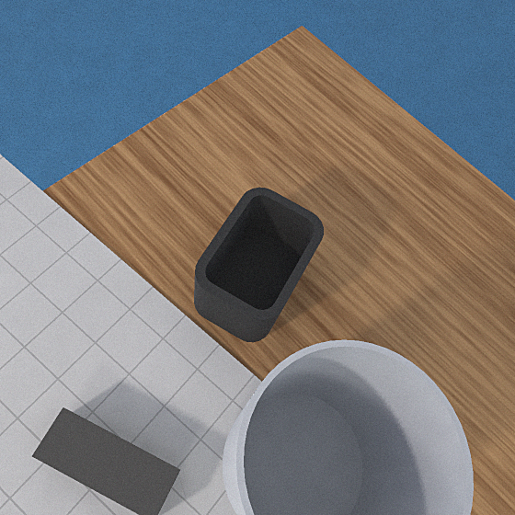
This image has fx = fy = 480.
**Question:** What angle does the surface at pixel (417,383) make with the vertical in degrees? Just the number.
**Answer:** 1

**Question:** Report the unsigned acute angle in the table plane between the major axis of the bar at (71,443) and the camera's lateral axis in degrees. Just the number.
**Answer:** 26

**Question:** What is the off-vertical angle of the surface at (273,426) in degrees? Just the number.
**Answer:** 90

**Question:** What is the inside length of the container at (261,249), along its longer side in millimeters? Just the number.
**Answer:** 69

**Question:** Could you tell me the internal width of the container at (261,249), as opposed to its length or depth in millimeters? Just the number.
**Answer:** 45

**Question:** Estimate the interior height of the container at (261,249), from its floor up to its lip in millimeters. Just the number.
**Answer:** 47

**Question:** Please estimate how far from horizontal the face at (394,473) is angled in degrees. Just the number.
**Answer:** 89

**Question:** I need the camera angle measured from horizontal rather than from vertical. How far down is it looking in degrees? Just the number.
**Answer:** 65

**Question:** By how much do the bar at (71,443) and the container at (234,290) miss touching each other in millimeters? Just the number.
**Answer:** 86

